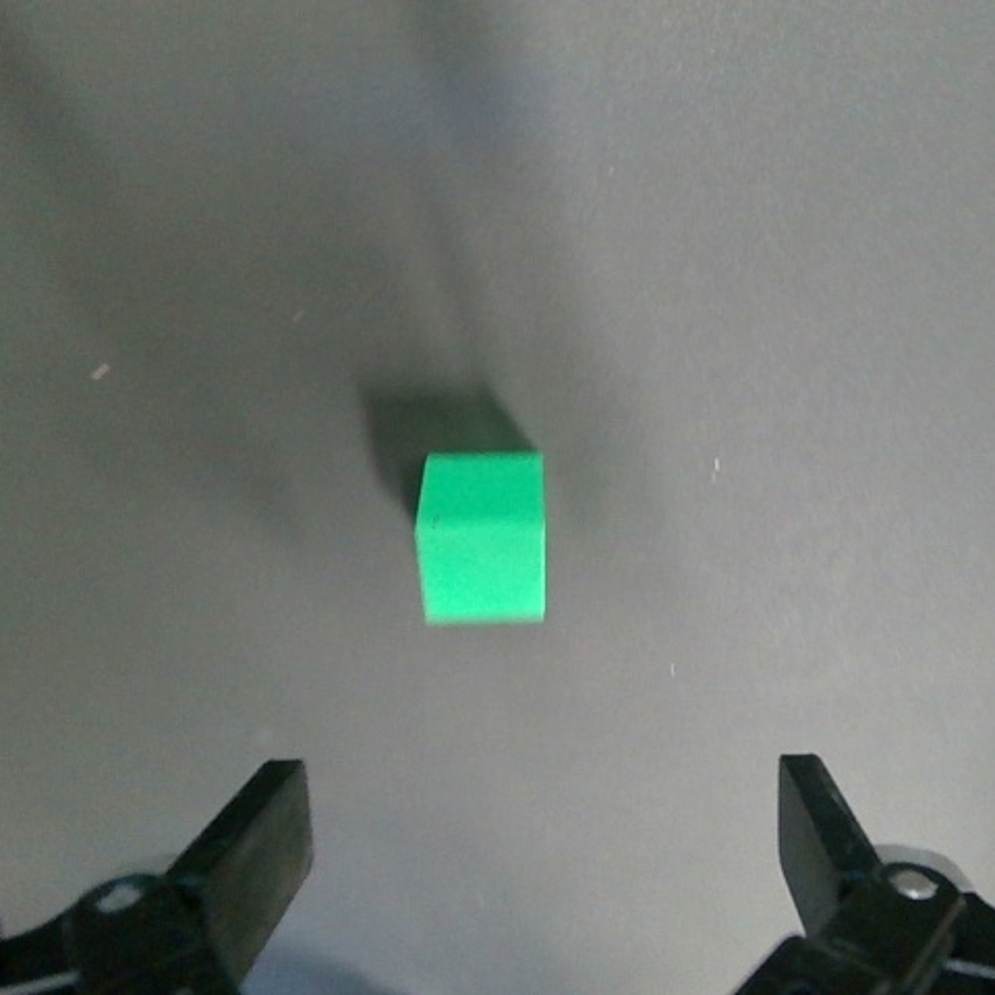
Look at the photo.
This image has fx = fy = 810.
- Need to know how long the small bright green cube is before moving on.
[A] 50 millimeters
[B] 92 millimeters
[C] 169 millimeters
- A
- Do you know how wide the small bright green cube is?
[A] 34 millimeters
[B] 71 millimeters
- A
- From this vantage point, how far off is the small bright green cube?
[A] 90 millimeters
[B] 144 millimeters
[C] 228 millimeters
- C
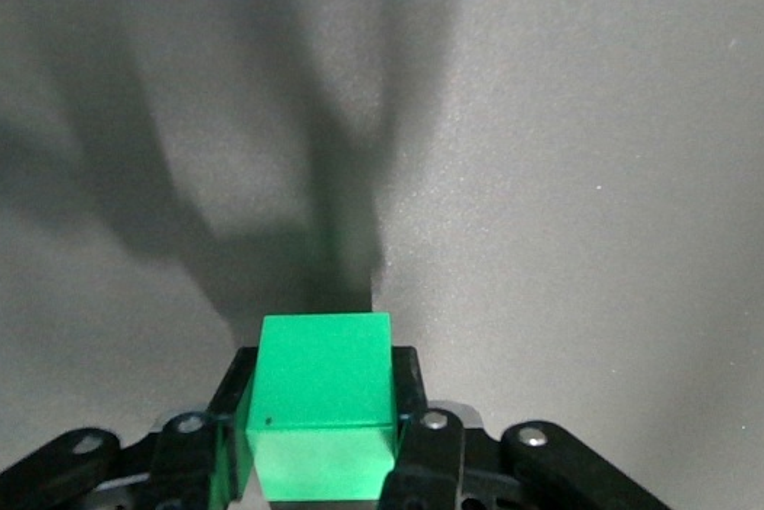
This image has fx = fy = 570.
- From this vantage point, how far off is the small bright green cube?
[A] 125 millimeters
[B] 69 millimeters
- A
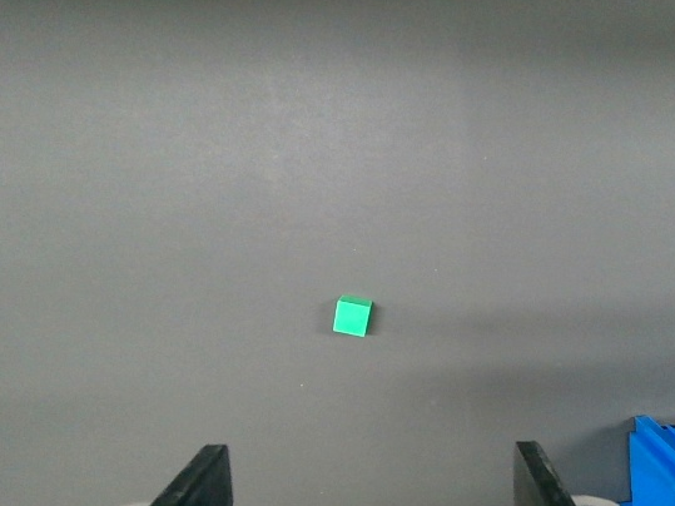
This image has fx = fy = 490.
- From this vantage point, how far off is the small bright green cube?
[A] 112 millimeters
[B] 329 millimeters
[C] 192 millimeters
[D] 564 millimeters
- D
